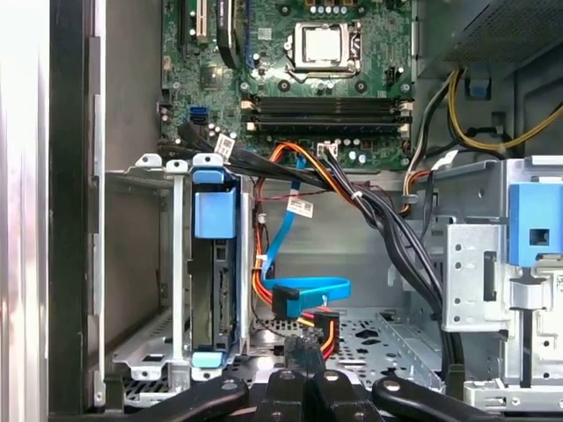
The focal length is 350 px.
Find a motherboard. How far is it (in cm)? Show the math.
Position in the image: (311, 74)
Edge pixels: (162, 85), (412, 85)
Size in the image = 412 − 162 = 250 px
Actual size ≈ 24.3 cm
Depth = focal length × actual size ÷ size in the image = 350 × 24.3 ÷ 250 = 34.0 cm
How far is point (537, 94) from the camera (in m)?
0.318
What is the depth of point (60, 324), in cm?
18.4
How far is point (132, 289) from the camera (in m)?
0.275
